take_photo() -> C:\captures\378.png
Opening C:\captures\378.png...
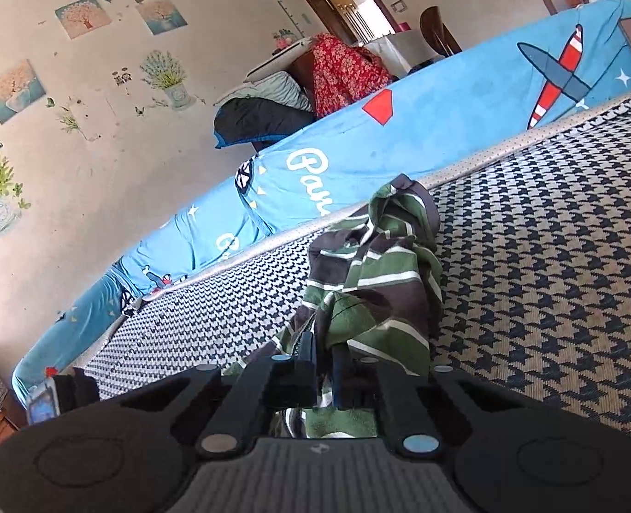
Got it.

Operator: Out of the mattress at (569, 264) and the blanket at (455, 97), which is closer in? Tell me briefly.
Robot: The mattress, by the look of it.
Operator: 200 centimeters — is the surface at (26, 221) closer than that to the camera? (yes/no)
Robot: Yes
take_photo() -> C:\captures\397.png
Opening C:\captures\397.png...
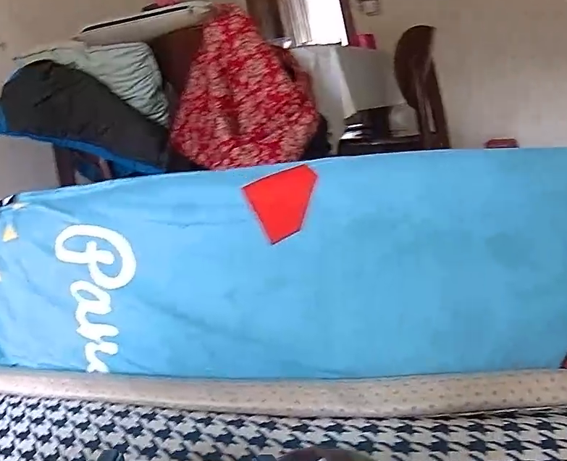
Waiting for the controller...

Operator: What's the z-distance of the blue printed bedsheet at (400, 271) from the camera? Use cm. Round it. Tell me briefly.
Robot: Looks like 39 centimeters.
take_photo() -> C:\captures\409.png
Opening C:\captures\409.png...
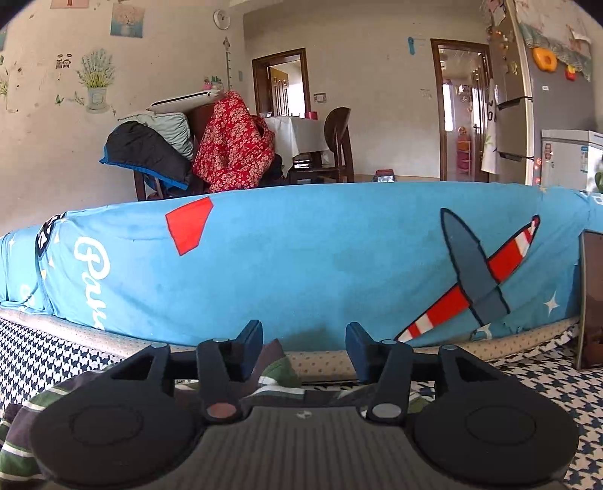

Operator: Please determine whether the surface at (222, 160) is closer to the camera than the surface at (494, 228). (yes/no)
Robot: No
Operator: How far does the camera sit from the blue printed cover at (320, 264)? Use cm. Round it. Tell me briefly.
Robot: About 26 centimeters.
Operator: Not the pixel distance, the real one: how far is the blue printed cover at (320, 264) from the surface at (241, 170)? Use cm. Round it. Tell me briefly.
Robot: Around 94 centimeters, point to point.
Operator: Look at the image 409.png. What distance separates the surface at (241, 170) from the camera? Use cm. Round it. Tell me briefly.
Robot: About 108 centimeters.
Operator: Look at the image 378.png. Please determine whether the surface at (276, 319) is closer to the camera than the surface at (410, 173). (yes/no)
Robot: Yes
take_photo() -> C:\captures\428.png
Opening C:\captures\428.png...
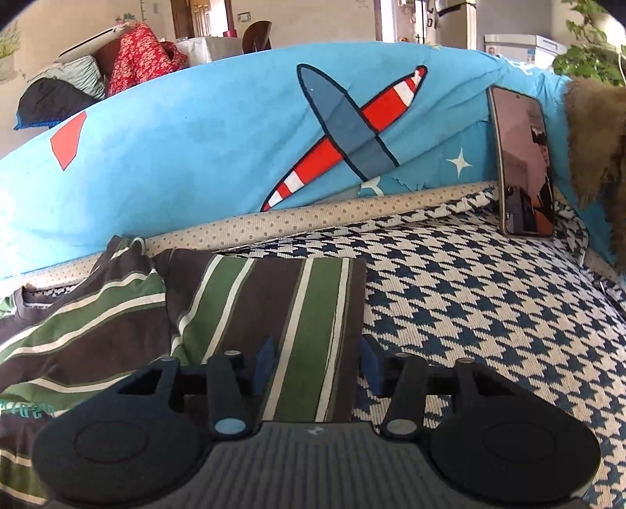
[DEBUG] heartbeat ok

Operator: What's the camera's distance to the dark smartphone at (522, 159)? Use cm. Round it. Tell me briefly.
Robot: 22 centimeters.
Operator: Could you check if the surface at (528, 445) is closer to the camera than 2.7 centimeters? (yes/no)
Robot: No
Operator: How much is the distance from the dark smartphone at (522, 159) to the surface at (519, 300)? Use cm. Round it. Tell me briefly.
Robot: They're about 16 centimeters apart.
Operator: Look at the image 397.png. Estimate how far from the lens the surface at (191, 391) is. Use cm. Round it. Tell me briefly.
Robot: Depth: 41 centimeters.
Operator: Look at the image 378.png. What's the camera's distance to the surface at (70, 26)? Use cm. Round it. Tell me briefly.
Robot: 129 centimeters from the camera.
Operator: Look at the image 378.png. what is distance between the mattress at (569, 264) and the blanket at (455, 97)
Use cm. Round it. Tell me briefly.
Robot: Approximately 35 centimeters.
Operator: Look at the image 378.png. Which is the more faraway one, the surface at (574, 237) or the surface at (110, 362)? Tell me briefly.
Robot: The surface at (110, 362), by depth.
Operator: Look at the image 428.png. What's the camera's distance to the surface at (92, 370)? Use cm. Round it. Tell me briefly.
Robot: Its depth is about 14 centimeters.
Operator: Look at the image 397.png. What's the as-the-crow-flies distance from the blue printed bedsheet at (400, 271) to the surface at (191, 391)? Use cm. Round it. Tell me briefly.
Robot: Roughly 19 centimeters in a straight line.
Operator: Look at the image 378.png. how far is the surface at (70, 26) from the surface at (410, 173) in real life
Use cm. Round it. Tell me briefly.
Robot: I'd say 215 centimeters.
